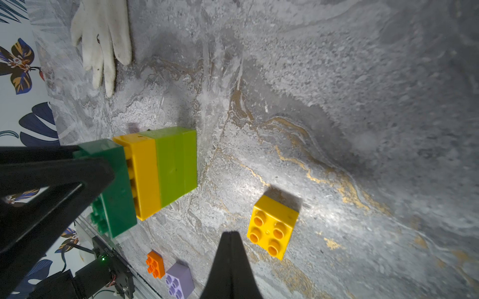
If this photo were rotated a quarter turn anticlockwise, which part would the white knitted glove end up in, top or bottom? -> Bottom
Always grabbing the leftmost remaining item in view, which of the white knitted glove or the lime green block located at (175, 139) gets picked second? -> The lime green block
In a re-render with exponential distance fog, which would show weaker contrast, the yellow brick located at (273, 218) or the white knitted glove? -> The white knitted glove
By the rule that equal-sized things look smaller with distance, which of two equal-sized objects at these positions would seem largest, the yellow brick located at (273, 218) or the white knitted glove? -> The yellow brick
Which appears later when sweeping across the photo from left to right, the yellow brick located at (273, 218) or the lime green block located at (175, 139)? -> The yellow brick
